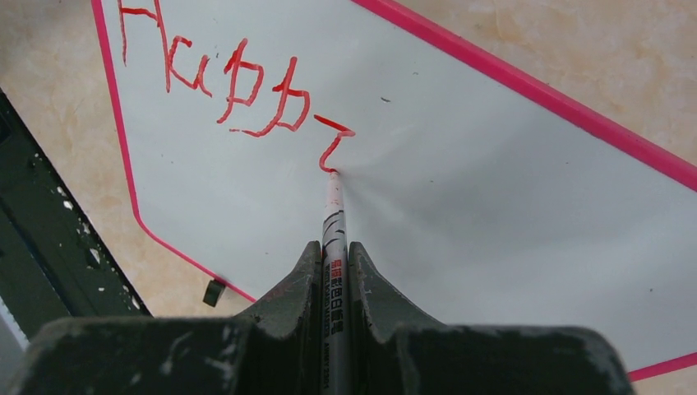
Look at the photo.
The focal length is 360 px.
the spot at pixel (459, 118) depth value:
14 cm
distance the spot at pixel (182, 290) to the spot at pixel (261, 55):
28 cm
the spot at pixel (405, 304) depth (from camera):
8 cm
